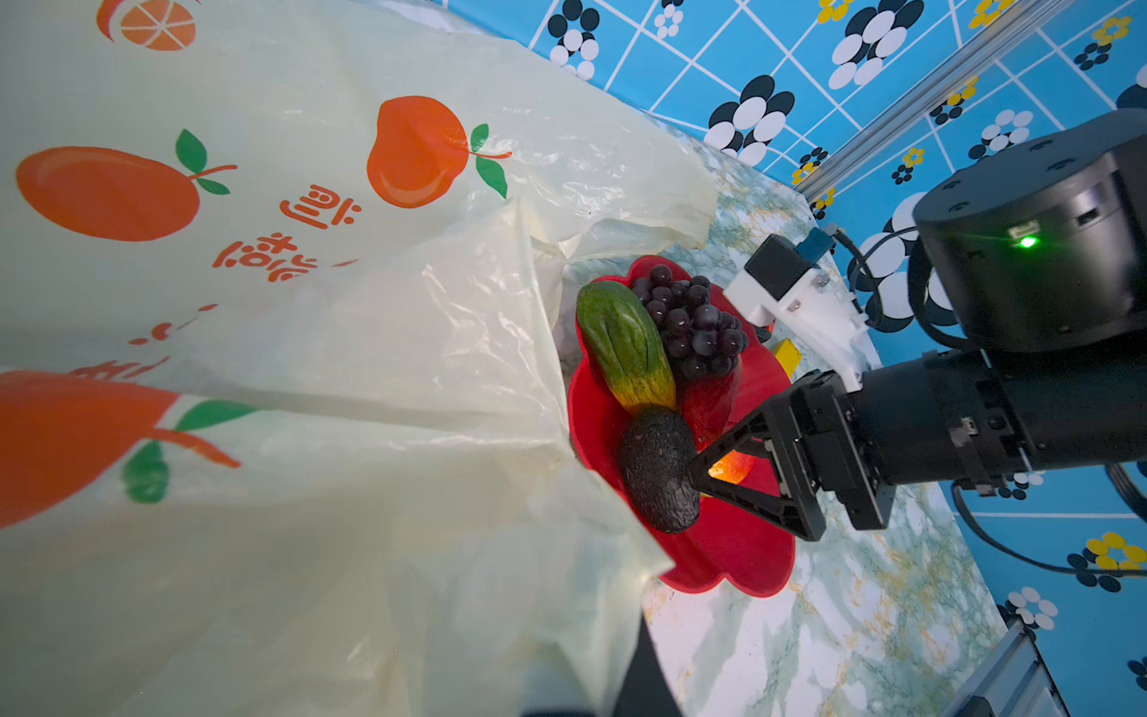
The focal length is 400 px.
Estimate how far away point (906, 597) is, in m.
0.44
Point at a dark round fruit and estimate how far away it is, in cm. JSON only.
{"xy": [663, 277], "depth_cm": 32.4}
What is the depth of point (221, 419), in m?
0.07
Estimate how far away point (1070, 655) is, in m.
0.52
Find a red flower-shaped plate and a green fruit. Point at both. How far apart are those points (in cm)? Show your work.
Red flower-shaped plate: pixel (730, 546), depth ≈ 29.9 cm
Green fruit: pixel (615, 322), depth ≈ 26.6 cm
Gap in the image plane ≈ 17.8 cm
Depth gap = 29.9 - 26.6 = 3.3 cm
Straight-line distance = √(gap in the image plane² + depth gap²) = √(17.8² + 3.3²) = 18.1 cm
